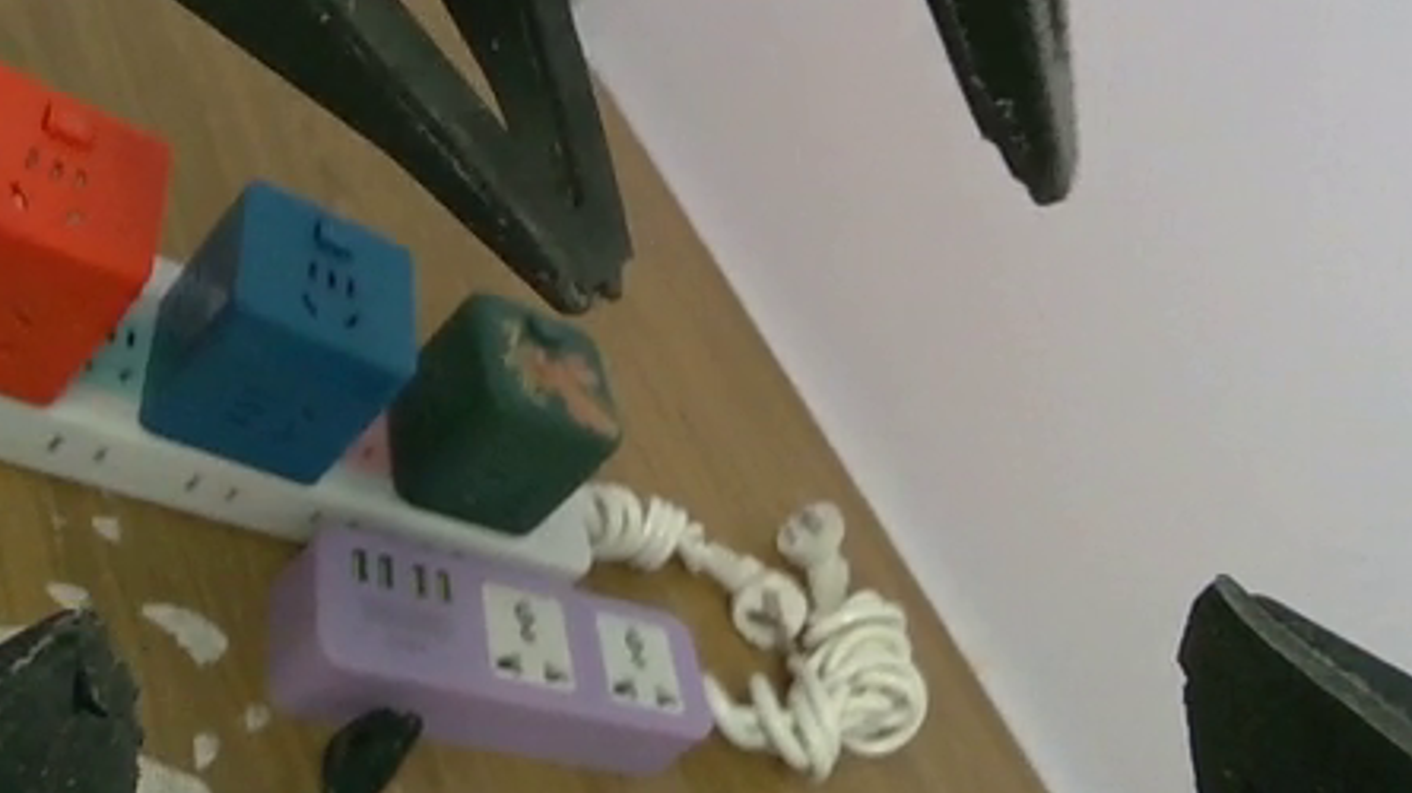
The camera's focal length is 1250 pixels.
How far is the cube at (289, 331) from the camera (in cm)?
37.5
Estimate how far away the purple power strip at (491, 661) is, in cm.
39.4
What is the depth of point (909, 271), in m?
0.730
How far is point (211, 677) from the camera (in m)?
0.357
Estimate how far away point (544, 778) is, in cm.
41.3
